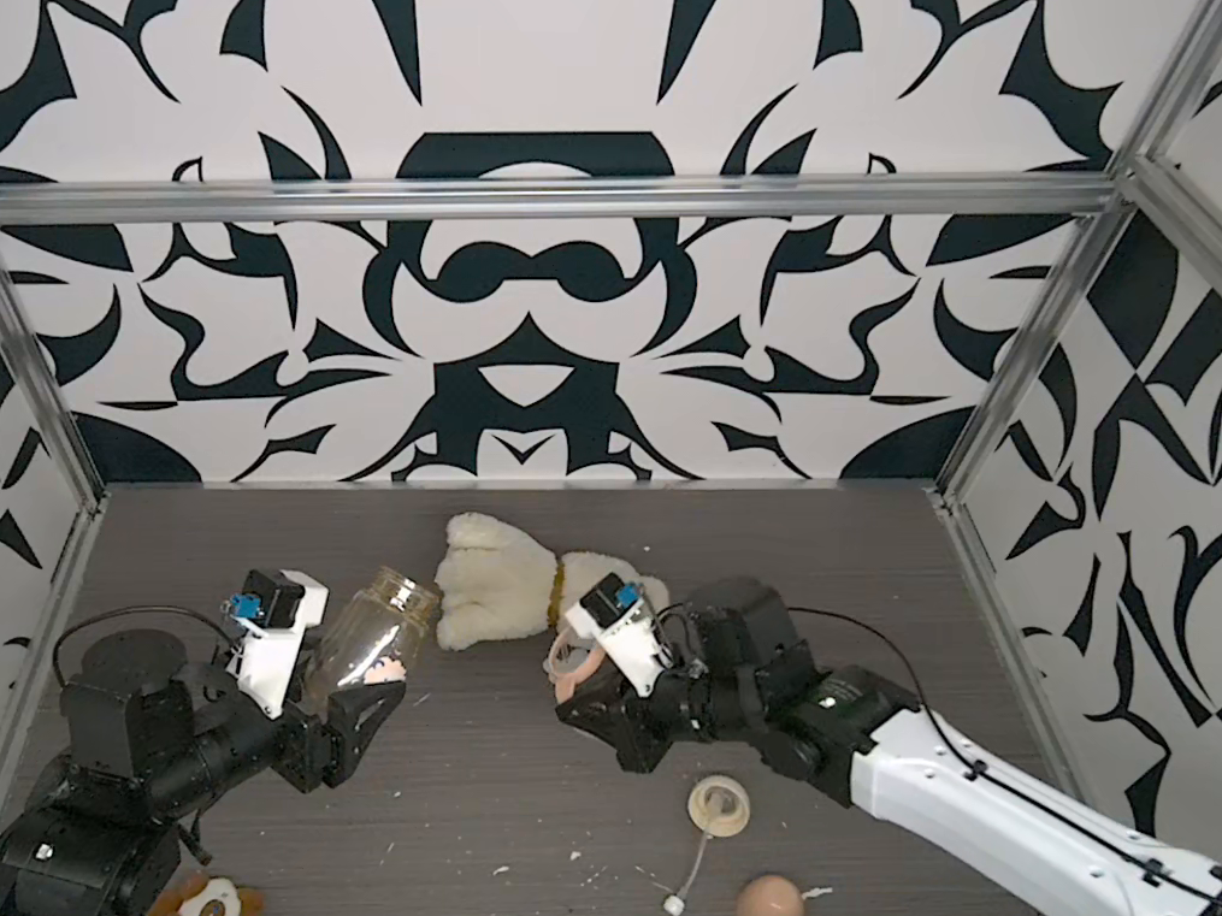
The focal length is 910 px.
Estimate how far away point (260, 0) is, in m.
0.816
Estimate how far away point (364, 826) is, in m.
0.941
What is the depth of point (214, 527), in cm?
125.4
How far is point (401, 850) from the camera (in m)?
0.916
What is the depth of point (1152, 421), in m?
0.915
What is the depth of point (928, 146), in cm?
92.9
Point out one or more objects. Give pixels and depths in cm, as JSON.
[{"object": "pink bottle cap", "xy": [769, 910], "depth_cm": 84.1}]
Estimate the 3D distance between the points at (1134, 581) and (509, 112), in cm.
79.5
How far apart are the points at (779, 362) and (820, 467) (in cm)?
20.0
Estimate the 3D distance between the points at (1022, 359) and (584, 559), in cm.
58.7
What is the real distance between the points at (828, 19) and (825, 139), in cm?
11.1
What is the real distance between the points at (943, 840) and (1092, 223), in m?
0.771
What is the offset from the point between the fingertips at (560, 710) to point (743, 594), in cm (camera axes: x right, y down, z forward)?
11.2, -10.4, -16.5
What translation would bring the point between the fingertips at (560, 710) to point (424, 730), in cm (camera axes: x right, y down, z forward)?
-13.2, 5.2, 21.6
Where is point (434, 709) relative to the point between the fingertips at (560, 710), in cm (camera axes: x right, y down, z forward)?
-12.2, 3.2, 23.0
